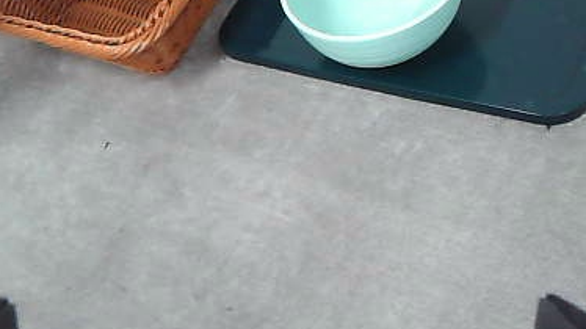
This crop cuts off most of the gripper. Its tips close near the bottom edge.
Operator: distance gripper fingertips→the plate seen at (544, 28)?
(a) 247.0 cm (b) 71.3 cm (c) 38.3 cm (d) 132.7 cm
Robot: c
